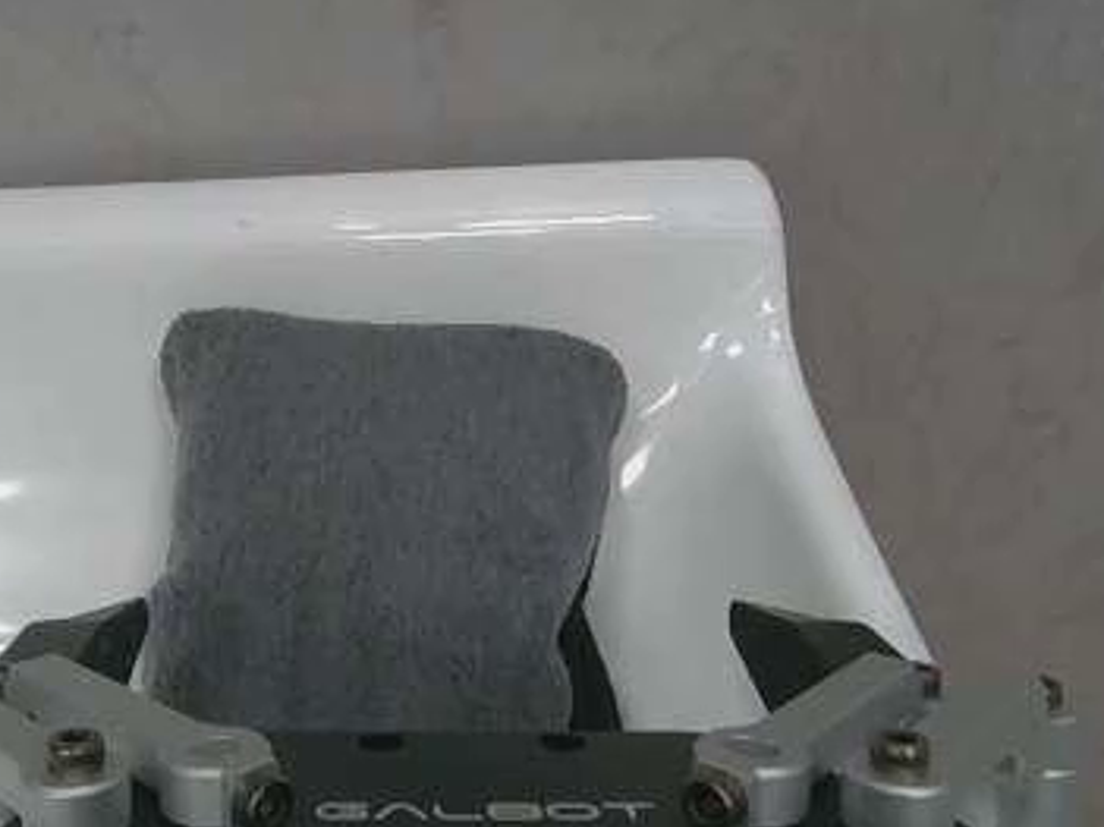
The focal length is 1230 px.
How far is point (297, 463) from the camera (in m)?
0.238
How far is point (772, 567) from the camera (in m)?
0.251
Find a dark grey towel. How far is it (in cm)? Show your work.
Pixel: (391, 482)
Edges: (176, 513), (597, 540)
Size in pixels = √((597 − 176)² + (540 − 513)²) = 422 px
Physical size ≈ 8.2 cm
Depth = focal length × physical size / size in pixels = 1230 × 8.2 / 422 = 23.9 cm
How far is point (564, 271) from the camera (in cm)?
28.1
